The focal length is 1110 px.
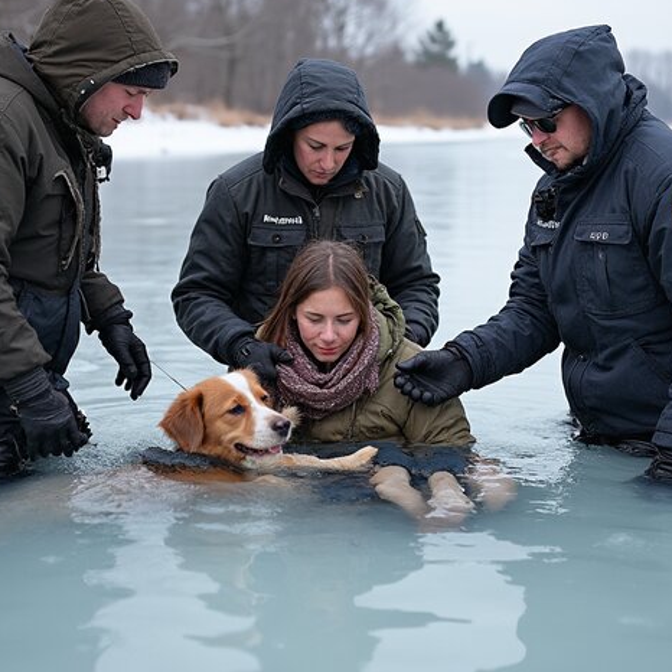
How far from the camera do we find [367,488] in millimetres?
4323

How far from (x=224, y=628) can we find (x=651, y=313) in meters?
2.32

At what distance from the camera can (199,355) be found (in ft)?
22.5

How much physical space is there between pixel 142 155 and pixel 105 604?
2428 cm

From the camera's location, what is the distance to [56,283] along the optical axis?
4.31 meters

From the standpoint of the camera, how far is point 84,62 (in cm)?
407

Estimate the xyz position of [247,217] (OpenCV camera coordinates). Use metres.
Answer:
(-0.41, -0.56, 5.15)

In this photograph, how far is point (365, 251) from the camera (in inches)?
209

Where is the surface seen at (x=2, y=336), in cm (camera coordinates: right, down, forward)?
(-116, 0, 385)

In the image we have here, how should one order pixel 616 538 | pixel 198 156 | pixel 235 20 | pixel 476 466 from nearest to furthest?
pixel 616 538
pixel 476 466
pixel 198 156
pixel 235 20

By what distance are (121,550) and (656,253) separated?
230 centimetres

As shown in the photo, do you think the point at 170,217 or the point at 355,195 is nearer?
the point at 355,195

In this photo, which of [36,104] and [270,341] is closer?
[36,104]

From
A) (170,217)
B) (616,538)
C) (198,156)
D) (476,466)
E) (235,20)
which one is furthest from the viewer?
(235,20)

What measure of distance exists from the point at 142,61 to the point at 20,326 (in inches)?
42.1

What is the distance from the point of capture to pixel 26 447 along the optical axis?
14.9ft

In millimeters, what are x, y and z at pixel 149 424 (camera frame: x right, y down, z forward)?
(-930, 441, 5520)

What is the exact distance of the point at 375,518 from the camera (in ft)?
13.3

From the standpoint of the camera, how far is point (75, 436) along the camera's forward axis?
413cm

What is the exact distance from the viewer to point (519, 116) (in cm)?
435

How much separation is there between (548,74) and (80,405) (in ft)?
9.80

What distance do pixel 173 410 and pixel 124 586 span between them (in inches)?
58.1

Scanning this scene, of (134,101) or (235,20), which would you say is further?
(235,20)
